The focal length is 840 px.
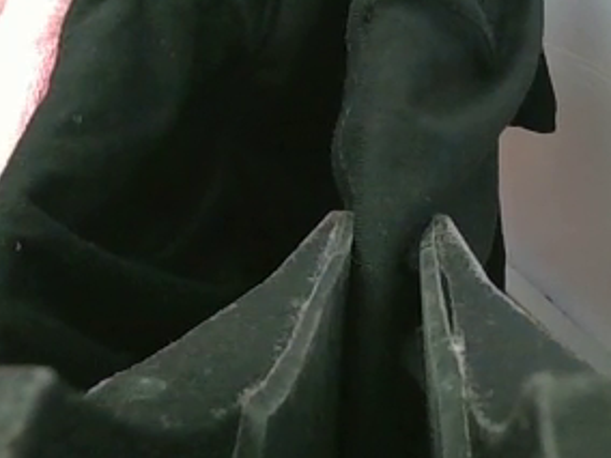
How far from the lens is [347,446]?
0.403 ft

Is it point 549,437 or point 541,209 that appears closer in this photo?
point 549,437

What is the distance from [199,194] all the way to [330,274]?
2.98 inches

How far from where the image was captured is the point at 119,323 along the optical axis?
151 millimetres

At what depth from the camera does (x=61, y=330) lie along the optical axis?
14.1 centimetres

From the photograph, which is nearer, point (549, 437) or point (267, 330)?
point (549, 437)

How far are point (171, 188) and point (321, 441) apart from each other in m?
0.084

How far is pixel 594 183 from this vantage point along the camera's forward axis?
0.546 metres

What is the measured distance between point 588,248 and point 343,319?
50.8 cm

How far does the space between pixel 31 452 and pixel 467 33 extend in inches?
5.63

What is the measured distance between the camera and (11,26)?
0.621 feet

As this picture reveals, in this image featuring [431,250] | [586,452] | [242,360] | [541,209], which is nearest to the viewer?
[586,452]

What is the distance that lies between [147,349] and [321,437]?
63 millimetres

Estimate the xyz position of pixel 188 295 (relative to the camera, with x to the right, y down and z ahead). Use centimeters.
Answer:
(-2.2, 1.2, 16.7)

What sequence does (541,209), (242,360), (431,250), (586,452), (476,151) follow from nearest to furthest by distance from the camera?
(586,452) → (242,360) → (431,250) → (476,151) → (541,209)

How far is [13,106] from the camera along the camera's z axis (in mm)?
181

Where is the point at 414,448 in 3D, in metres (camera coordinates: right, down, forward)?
(0.015, 0.030, 0.120)

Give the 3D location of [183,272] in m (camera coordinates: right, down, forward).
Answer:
(-0.024, 0.008, 0.174)

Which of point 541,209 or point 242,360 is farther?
point 541,209

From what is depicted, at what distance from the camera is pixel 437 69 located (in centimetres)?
15.8

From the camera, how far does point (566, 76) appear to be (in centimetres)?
51.5

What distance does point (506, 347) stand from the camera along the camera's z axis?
0.284 ft

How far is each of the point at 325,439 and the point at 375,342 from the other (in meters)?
0.021
